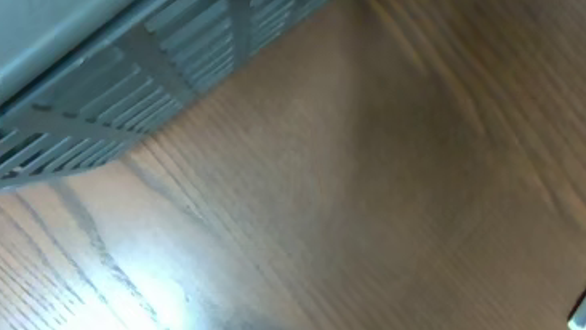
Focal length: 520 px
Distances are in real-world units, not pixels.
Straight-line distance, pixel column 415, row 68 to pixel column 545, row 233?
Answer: It comes to 0.15 metres.
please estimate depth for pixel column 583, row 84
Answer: Depth: 0.37 metres.
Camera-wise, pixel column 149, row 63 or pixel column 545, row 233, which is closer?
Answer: Pixel column 149, row 63, I think.
